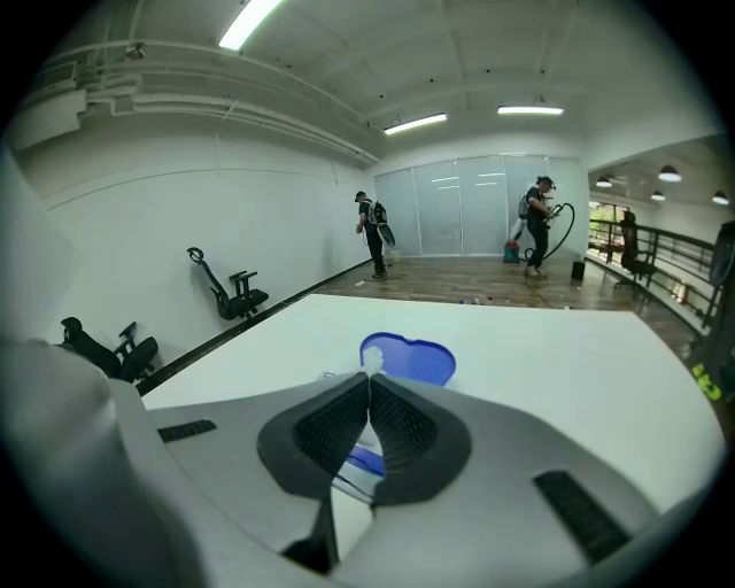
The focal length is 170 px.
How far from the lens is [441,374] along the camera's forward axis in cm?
15.5

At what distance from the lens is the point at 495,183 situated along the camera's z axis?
290.4cm

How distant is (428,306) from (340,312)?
197mm

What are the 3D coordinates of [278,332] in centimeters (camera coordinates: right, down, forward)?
(-19.8, 9.2, 34.9)

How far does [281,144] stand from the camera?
86.59 inches

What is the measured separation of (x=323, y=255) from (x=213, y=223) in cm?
190.7

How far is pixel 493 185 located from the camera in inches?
116.06

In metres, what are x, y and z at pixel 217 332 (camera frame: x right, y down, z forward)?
(-1.844, 0.513, 1.687)

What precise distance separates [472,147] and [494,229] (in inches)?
75.45

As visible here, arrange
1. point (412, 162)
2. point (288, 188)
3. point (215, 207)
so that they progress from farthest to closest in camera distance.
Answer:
point (412, 162) > point (288, 188) > point (215, 207)

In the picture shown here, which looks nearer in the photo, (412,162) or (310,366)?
(310,366)

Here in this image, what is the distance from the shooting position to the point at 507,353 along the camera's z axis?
7.73 inches

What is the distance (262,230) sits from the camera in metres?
2.17

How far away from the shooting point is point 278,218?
7.778ft

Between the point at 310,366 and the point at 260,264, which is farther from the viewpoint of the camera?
the point at 260,264

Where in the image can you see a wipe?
[371,358]

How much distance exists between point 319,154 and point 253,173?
1629mm

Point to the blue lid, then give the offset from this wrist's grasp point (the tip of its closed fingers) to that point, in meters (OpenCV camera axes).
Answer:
(415, 358), offset (0.056, 0.019, 0.065)

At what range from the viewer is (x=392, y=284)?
2.70m
